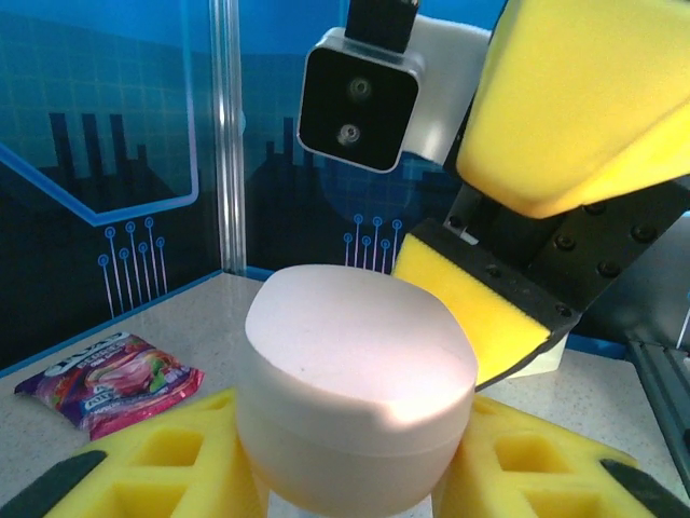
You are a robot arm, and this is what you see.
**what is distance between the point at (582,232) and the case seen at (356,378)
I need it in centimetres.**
11.0

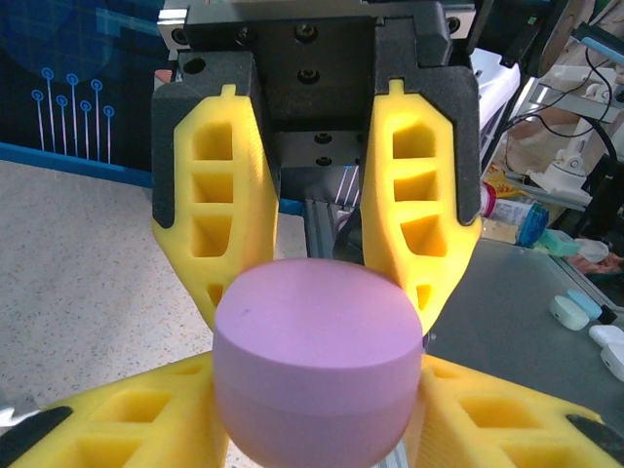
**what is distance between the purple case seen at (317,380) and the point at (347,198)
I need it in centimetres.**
69.7

